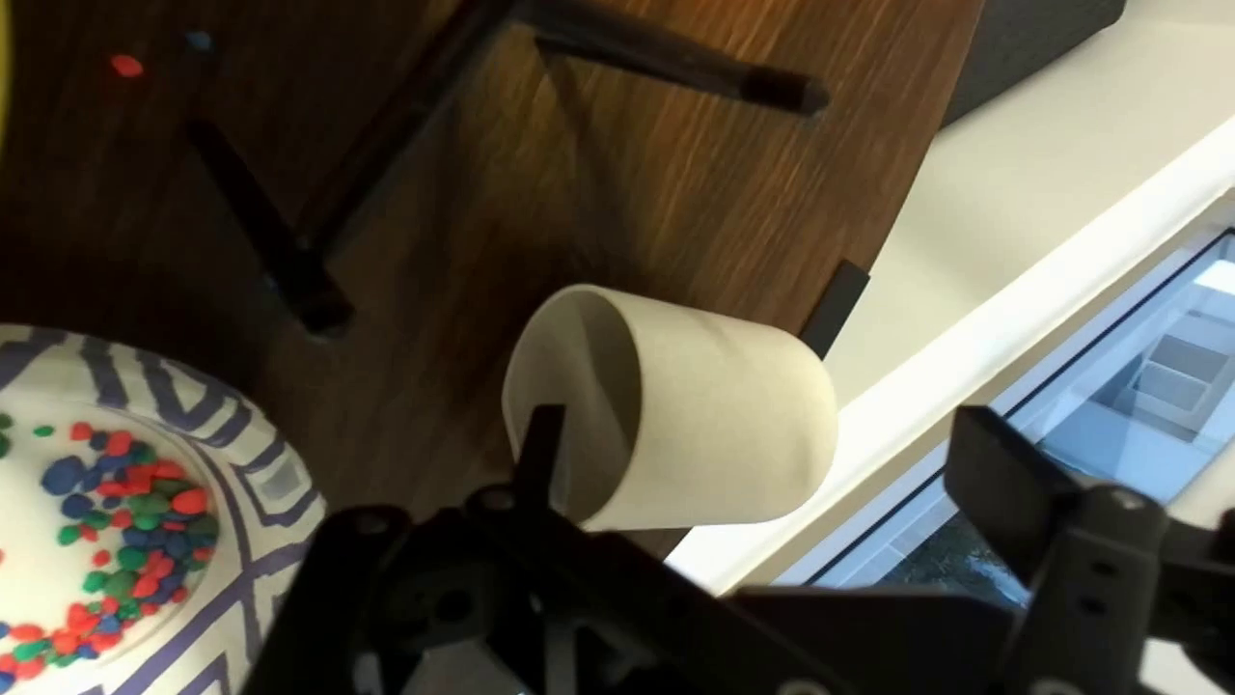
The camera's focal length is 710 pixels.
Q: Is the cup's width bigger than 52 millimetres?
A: yep
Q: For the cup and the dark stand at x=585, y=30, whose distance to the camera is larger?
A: the cup
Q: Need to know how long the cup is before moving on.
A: 120 millimetres
